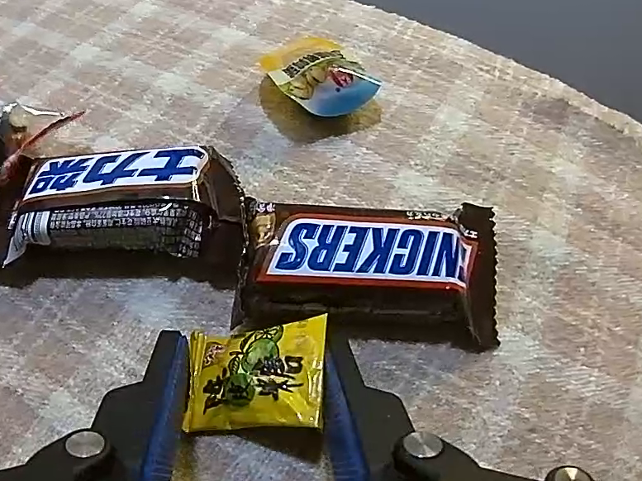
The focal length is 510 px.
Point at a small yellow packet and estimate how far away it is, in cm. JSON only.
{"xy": [256, 384], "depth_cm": 11.2}
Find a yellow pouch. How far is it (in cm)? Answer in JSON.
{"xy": [318, 81], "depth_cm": 16.3}
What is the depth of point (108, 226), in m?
0.13
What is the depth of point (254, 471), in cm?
11.3
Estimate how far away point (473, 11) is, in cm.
55.0
